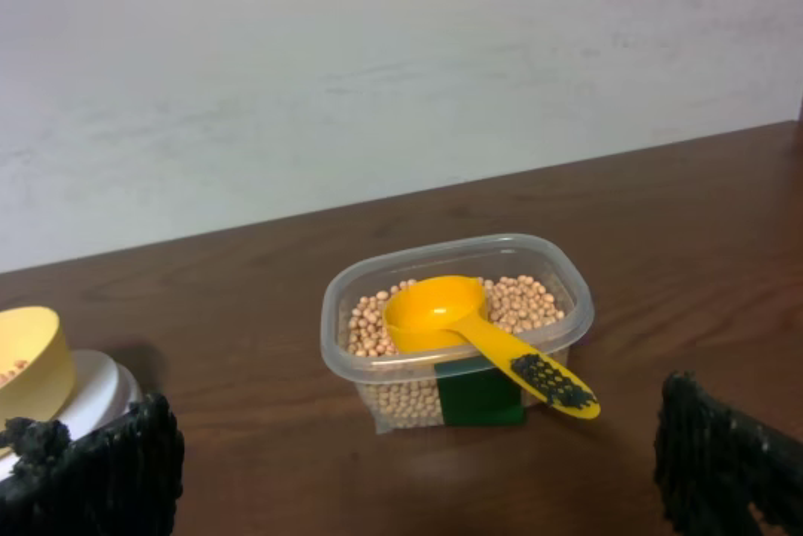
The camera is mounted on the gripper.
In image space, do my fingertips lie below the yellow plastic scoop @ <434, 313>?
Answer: yes
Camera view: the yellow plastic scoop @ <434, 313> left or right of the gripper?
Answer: right
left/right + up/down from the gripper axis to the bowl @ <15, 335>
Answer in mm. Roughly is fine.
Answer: 283 millimetres left; 118 millimetres down
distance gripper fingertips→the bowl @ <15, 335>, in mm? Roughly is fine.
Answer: 376 millimetres
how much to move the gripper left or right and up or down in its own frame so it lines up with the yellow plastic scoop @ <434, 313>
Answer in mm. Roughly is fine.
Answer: 18 millimetres right; 89 millimetres down
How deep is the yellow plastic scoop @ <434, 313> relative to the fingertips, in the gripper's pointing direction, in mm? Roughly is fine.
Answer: 204 millimetres
